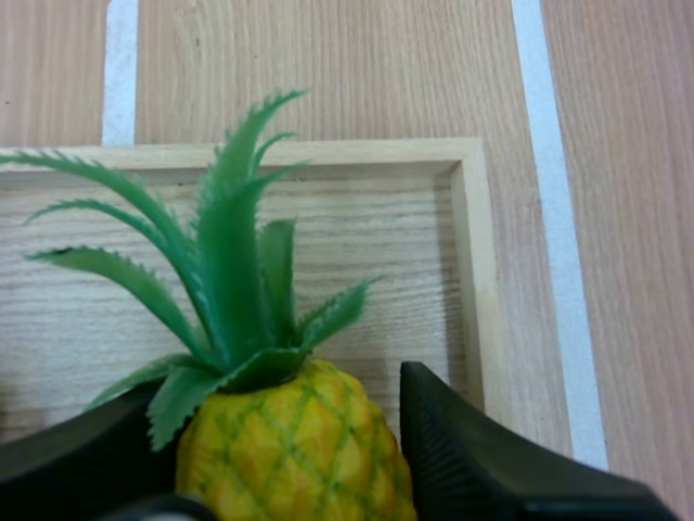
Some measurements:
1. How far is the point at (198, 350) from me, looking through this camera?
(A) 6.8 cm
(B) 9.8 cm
(B)
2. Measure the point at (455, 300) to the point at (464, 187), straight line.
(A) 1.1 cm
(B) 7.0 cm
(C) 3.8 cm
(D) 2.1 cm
(C)
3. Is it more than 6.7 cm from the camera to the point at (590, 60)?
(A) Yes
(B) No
(A)
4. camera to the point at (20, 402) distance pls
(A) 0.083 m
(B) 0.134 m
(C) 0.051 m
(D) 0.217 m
(B)
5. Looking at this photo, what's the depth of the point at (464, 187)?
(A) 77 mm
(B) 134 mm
(B)
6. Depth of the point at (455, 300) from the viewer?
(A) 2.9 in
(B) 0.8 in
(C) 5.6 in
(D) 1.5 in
(C)
